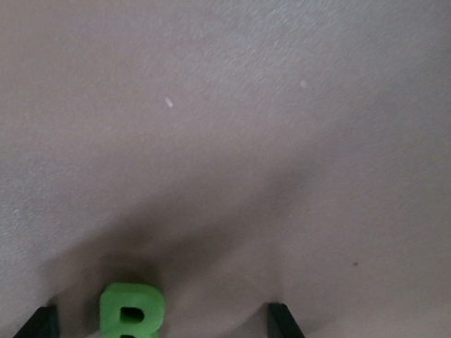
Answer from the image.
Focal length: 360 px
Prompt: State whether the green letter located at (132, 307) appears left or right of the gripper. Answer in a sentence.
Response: Measured against the claw, the green letter located at (132, 307) lies left.

